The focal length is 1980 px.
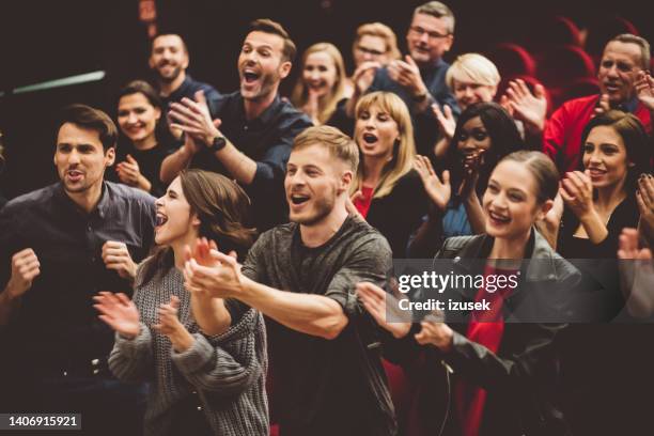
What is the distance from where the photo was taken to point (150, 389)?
556cm

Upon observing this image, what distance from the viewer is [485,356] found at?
500 centimetres

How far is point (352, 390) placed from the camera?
17.2 ft

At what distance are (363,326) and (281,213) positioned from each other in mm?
1422

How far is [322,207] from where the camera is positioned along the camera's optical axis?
17.4 feet

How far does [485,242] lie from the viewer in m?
5.45

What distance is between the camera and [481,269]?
5422 mm

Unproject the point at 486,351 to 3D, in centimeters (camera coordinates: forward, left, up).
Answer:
(502, -41, -34)

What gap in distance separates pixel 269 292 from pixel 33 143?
7.44 feet

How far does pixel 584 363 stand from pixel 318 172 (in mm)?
912

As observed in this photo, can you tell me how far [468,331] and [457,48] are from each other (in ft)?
11.0

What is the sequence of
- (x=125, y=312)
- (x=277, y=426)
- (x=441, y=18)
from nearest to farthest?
1. (x=125, y=312)
2. (x=277, y=426)
3. (x=441, y=18)

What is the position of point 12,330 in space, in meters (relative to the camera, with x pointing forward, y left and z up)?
(6.35, 1.01, -0.36)

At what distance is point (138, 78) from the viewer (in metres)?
8.01

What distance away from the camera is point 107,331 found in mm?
6305

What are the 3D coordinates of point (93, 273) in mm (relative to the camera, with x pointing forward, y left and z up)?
(6297, 742, -175)

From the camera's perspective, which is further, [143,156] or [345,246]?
[143,156]

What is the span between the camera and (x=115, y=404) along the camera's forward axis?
6234 millimetres

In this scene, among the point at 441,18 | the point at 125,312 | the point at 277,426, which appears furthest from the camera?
the point at 441,18

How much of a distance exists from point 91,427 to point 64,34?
207 cm

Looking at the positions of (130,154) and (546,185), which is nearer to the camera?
(546,185)

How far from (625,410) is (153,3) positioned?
3.44 m

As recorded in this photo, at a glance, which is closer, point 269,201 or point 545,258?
point 545,258
